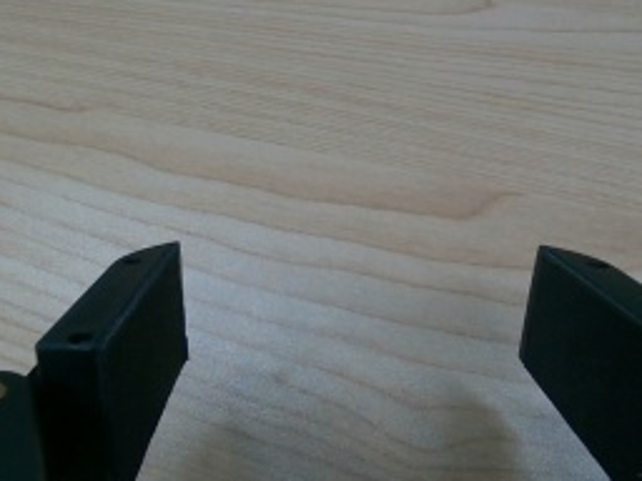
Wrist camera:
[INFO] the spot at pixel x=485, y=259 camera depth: 137 millimeters.
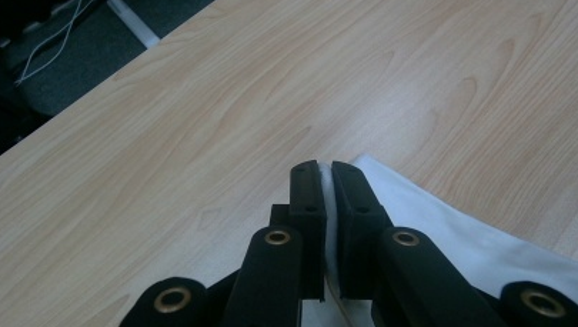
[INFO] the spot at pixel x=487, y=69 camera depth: 235 millimeters.
